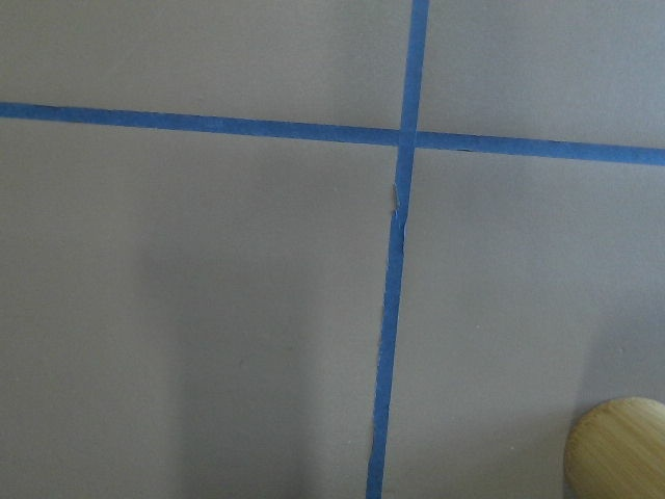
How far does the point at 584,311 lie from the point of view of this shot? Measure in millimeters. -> It's 297 millimeters away.
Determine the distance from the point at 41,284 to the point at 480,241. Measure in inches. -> Around 11.2 inches.
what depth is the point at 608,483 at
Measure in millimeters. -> Its depth is about 250 millimeters.
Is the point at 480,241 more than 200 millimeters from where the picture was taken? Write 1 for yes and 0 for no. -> 1
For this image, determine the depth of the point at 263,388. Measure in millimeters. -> Depth: 311 millimeters.
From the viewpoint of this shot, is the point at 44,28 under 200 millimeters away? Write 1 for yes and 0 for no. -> 0
